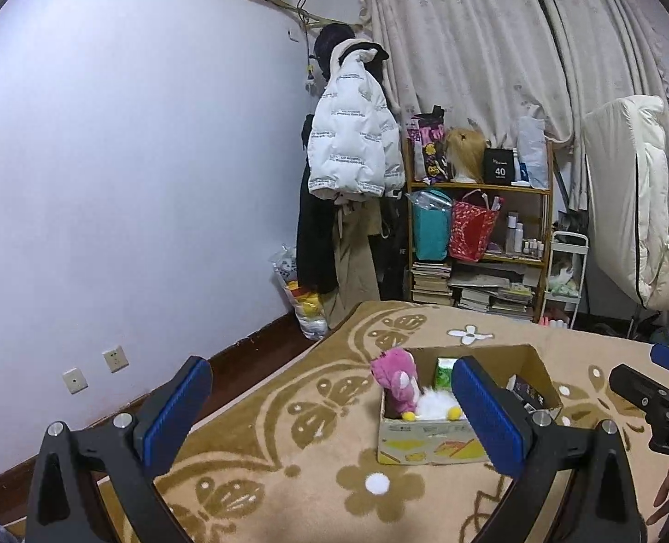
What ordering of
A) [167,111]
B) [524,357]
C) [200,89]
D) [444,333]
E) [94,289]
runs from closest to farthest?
1. [524,357]
2. [444,333]
3. [94,289]
4. [167,111]
5. [200,89]

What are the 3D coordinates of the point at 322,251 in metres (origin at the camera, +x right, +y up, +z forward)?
(-0.054, 0.094, 1.298)

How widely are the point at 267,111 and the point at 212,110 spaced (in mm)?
324

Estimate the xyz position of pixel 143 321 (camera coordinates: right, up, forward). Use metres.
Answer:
(-0.742, -0.191, 0.910)

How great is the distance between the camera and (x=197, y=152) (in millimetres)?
1008

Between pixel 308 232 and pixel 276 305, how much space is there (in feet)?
1.504

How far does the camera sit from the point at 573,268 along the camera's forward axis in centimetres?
99.7

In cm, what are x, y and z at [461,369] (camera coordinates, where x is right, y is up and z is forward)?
(4.8, -3.7, 9.5)

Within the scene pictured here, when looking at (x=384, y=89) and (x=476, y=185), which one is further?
(x=384, y=89)

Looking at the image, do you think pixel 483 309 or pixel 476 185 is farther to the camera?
pixel 483 309

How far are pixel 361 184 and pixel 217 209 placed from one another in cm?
61.7

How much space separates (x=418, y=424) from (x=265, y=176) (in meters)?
1.289

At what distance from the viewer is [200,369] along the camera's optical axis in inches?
3.54

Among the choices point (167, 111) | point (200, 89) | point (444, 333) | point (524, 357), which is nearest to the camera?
point (524, 357)

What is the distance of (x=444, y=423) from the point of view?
27.2cm

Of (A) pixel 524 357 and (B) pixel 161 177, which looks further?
(B) pixel 161 177

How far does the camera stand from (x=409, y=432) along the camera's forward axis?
288 millimetres

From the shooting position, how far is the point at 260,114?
3.997 feet

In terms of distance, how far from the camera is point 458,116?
3.931 ft

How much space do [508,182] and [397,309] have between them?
80.8 cm

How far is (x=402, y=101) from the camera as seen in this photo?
1.281 metres

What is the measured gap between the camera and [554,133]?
3.067 feet

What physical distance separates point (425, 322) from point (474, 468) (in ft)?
1.436
